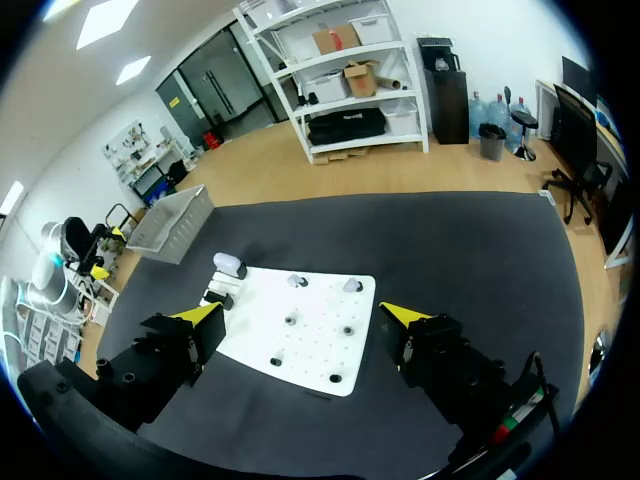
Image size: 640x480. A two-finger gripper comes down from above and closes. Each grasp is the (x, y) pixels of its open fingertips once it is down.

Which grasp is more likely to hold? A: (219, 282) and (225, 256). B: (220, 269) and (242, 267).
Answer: A

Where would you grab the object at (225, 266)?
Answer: [[228, 285], [239, 253]]

